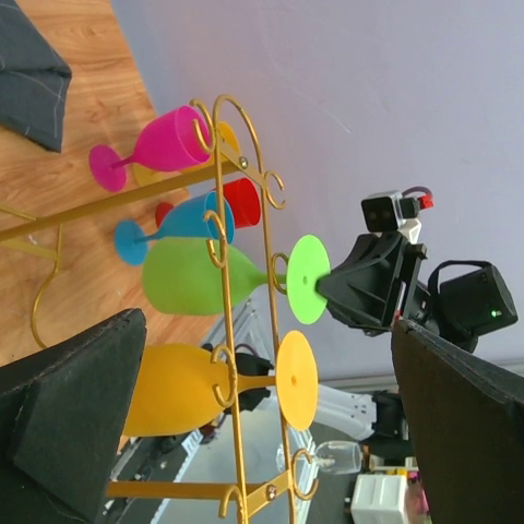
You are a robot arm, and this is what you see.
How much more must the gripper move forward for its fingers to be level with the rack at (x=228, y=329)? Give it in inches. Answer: 2.2in from the fingertips.
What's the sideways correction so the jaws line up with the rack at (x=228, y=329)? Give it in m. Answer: 0.023m left, approximately.
